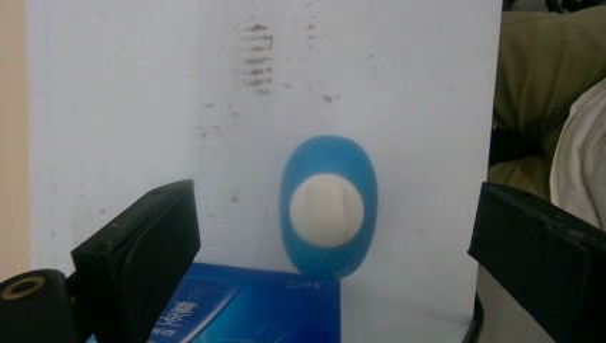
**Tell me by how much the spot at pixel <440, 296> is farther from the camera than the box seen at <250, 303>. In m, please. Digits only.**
0.055

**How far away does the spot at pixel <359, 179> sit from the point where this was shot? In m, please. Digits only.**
0.144

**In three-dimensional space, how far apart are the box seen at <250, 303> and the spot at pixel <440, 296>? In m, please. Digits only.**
0.196

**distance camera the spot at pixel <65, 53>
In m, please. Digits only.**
0.343

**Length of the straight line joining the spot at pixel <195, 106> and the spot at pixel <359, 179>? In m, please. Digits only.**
0.247

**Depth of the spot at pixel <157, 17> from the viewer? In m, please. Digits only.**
0.330

